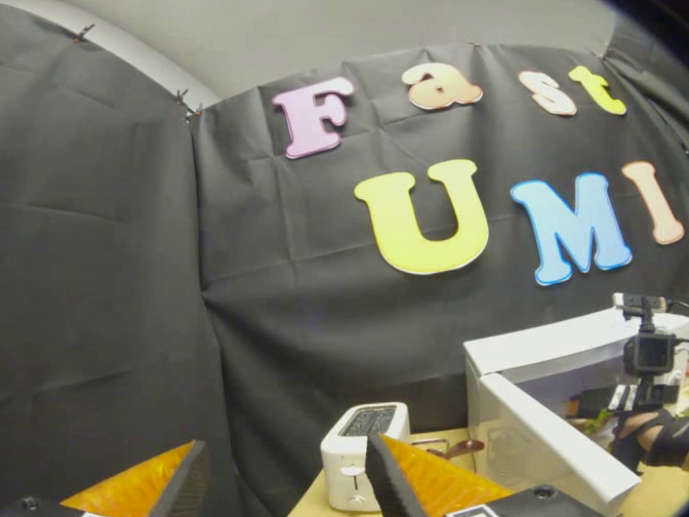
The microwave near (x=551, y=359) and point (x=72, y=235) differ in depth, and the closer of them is the microwave near (x=551, y=359).
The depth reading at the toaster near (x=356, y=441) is 45.7 centimetres.
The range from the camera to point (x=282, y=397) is 84.9 centimetres.
